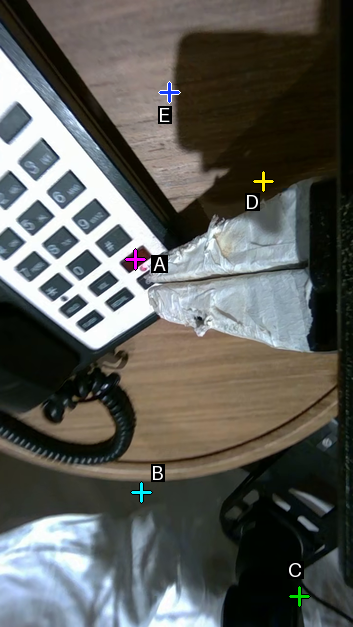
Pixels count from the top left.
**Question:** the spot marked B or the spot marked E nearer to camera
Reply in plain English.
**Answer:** It looks like the spot marked E is nearer.

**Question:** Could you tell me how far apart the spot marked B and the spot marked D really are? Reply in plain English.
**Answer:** roughly 501 mm

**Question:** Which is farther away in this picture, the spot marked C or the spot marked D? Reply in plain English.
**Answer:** It would be the spot marked C.

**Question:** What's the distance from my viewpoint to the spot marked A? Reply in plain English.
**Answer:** About 158 mm from the camera.

